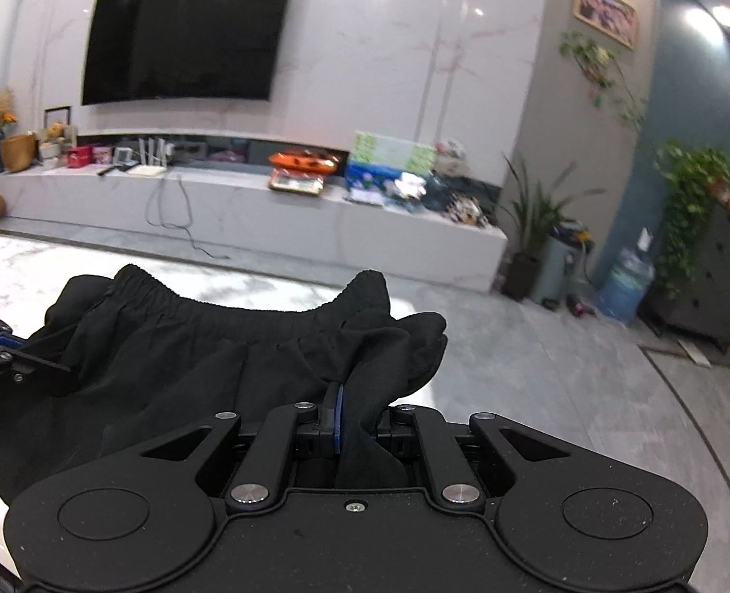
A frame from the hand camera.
The distance between the lens and pixel (422,119) is one hundred forty-nine centimetres.
Pixel (291,95) sits one hundred forty-six centimetres from the camera.
The distance of pixel (484,345) from pixel (570,172) is about one hundred four centimetres.
